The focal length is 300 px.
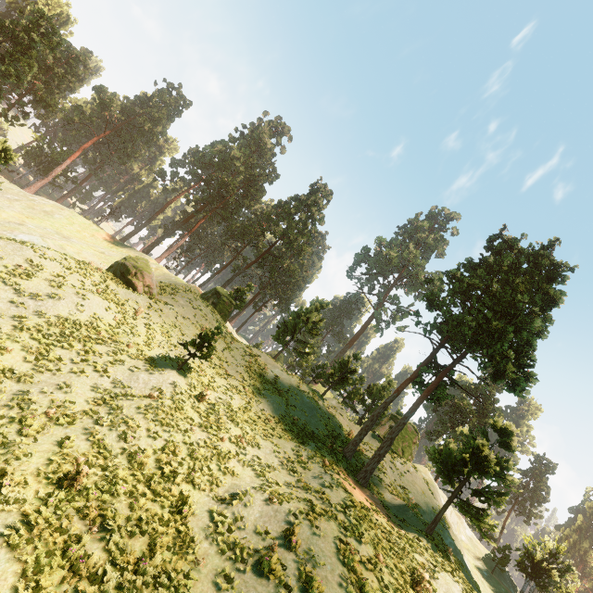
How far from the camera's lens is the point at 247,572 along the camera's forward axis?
9.03m

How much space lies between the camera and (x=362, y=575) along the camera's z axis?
1042 centimetres

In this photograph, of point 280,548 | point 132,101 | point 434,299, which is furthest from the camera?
point 132,101

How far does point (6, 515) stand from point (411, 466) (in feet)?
107

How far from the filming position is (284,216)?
53312 mm

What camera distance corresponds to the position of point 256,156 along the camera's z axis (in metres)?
60.9

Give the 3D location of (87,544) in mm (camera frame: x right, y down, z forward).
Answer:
(-5370, 6371, 7621)

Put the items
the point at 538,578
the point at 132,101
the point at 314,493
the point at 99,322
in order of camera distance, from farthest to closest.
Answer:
the point at 132,101, the point at 538,578, the point at 99,322, the point at 314,493

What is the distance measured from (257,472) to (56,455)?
8.15 metres

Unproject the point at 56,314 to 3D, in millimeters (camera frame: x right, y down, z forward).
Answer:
(-13215, 997, 16359)

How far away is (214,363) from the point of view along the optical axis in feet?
74.7

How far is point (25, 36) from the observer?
109 ft

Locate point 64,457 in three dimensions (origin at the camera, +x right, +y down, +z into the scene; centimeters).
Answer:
(-778, 539, 994)

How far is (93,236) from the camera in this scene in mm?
47812

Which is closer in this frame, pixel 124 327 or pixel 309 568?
pixel 309 568

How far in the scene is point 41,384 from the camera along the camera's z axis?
502 inches

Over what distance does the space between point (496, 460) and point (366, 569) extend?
11.2 meters

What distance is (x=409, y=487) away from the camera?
2748 centimetres

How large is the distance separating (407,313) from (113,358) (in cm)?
5699

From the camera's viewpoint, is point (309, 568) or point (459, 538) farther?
point (459, 538)

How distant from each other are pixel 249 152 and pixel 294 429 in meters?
55.6

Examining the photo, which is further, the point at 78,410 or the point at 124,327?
the point at 124,327

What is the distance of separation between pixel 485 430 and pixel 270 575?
17416 mm
